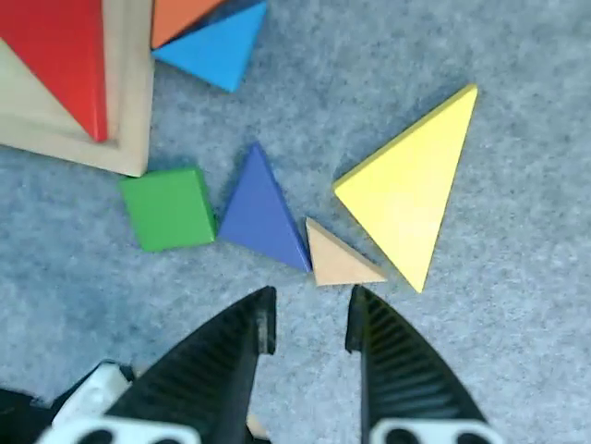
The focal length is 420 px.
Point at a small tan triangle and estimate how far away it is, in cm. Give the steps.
Pixel: (341, 262)
Endpoints: (321, 285), (349, 246)
Apparent size = √((349 − 321)² + (285 − 246)²) = 48 px
True size ≈ 2.4 cm
Distance from the camera = focal length × true size / apparent size = 420 × 2.4 / 48 = 21.0 cm
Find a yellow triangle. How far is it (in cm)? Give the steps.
Pixel: (411, 194)
Endpoints: (359, 163), (450, 189)
Apparent size = √((450 − 359)² + (189 − 163)²) = 95 px
True size ≈ 4.0 cm
Distance from the camera = focal length × true size / apparent size = 420 × 4.0 / 95 = 17.7 cm
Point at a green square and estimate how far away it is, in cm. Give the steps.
Pixel: (168, 208)
Endpoints: (130, 219), (208, 200)
Apparent size = √((208 − 130)² + (219 − 200)²) = 80 px
True size ≈ 3.7 cm
Distance from the camera = focal length × true size / apparent size = 420 × 3.7 / 80 = 19.4 cm
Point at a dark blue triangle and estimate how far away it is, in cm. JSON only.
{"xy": [259, 213], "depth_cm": 18.5}
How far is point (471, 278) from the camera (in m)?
0.203
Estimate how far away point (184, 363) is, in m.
0.090
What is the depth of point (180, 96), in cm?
17.4
